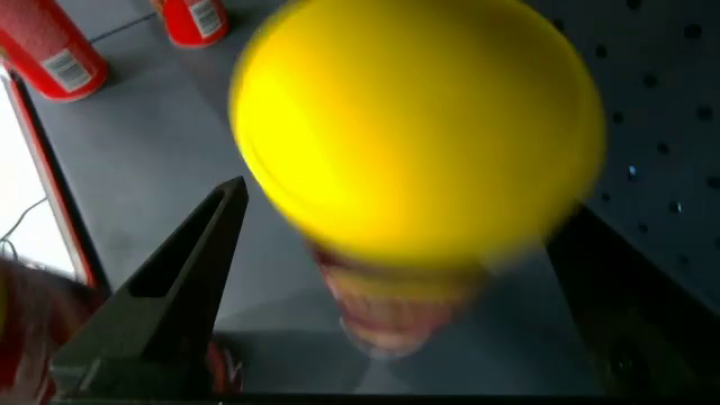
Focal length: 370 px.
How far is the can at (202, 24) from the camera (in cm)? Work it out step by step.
Real size: about 5.8 cm
Endpoints: (164, 24), (228, 24)
Size in the image = 228 - 164 = 64 px
Depth = focal length * real size / size in the image = 370 * 5.8 / 64 = 33.5 cm
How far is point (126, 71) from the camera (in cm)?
37.4
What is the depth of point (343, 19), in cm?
6.7
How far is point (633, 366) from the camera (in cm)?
7.6
